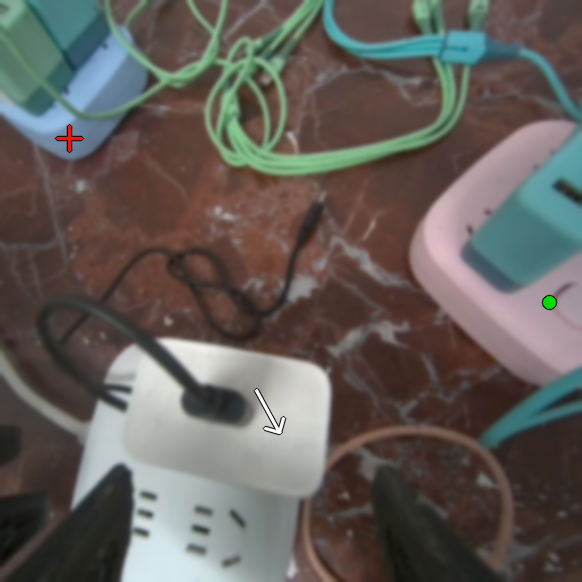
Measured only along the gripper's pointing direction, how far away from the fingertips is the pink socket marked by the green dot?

About 5.5 centimeters.

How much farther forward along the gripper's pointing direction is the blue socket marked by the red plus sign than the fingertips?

18.7 centimeters ahead.

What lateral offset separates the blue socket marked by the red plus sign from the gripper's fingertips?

Roughly 12.0 centimeters to the left.

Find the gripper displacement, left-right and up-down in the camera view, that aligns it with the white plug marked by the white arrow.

Move 0.9 centimeters to the right and 1.9 centimeters up.

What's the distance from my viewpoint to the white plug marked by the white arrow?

I'd say 8.5 centimeters.

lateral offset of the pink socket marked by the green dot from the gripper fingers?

Around 12.5 centimeters to the right.

